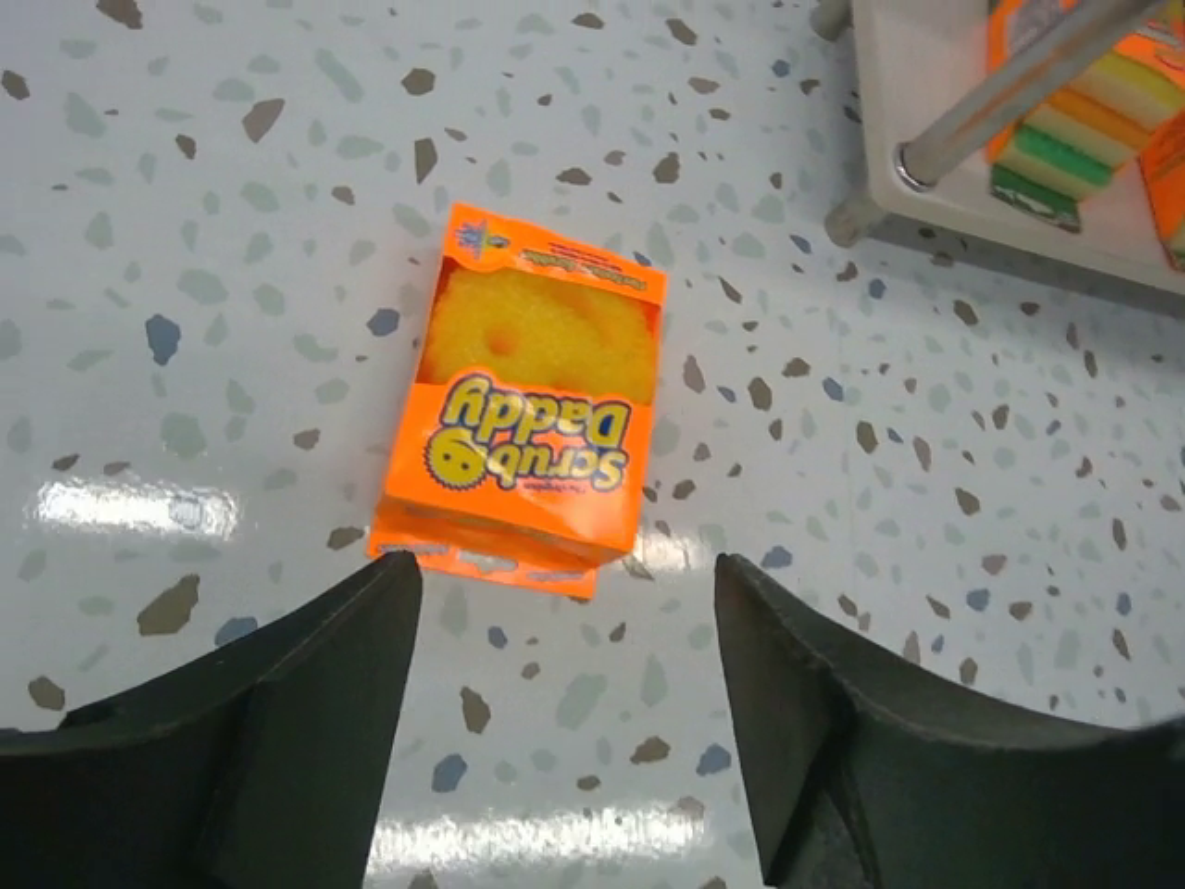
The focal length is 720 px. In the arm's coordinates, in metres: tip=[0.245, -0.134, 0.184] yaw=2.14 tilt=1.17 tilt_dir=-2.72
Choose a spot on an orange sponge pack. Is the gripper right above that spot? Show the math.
Orange sponge pack: pixel (515, 471)
Where the gripper would land: (444, 622)
Error right in the picture ≈ 0.019 m
Error up in the picture ≈ 0.056 m
Picture right, in the arm's axes = (cos(yaw), sin(yaw)) = (cos(2.14), sin(2.14)) = (-0.539, 0.842)
Picture up, in the arm's axes = (-sin(yaw), cos(yaw)) = (-0.842, -0.539)
Move = error right * picture right + error up * picture up = 0.019 * (-0.539, 0.842) + 0.056 * (-0.842, -0.539) = (-0.057, -0.014) m
Target = tip + move = (0.245, -0.134) + (-0.057, -0.014) = (0.188, -0.148) m
Distance to move = sqrt((-0.057)^2 + (-0.014)^2) = 0.059 m
Lined up (within 0.02 m)? 0.059 >= 0.02, so no
